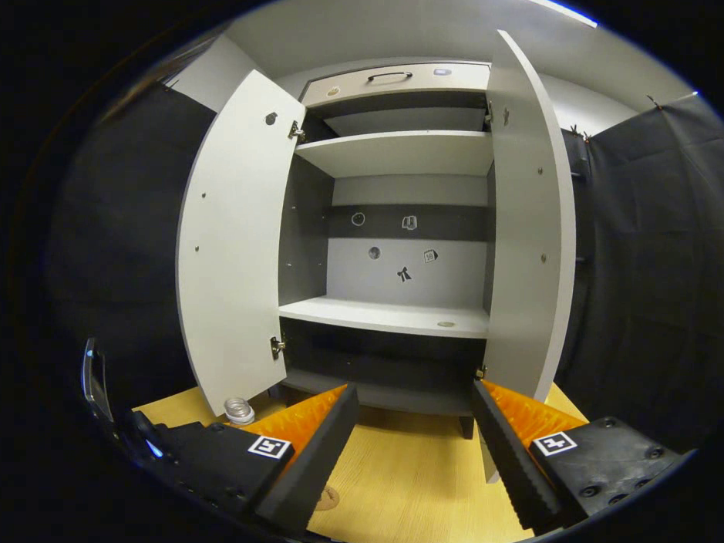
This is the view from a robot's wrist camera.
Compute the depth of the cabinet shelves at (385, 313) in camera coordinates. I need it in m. 0.561 metres from the camera.
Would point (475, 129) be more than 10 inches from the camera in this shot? yes
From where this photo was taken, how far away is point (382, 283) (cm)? 72.1 centimetres or so.
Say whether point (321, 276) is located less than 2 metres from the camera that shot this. yes
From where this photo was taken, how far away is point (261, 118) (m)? About 0.399 metres from the camera.
